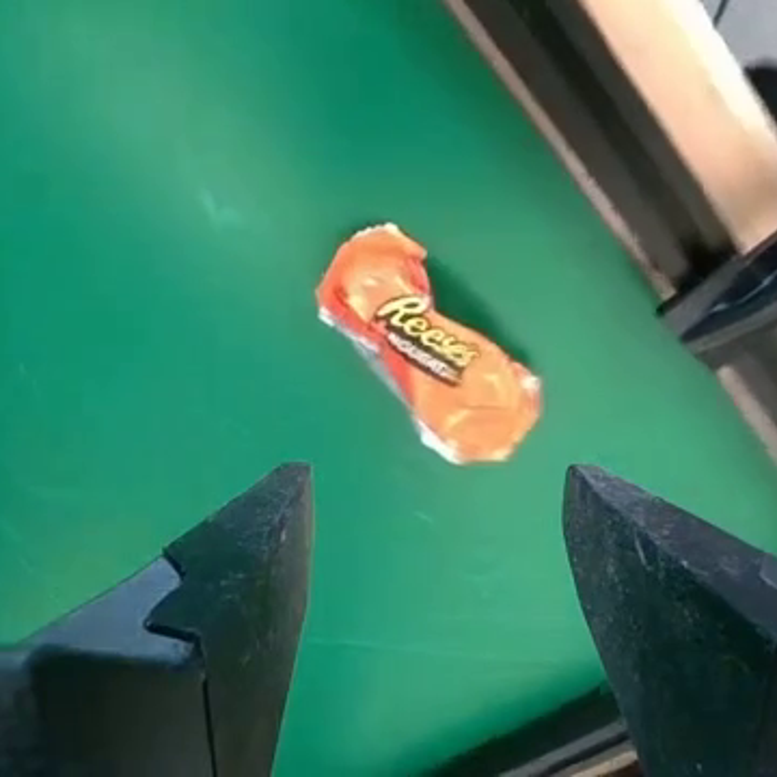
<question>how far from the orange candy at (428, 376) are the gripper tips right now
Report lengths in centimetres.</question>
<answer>9.0 cm.</answer>
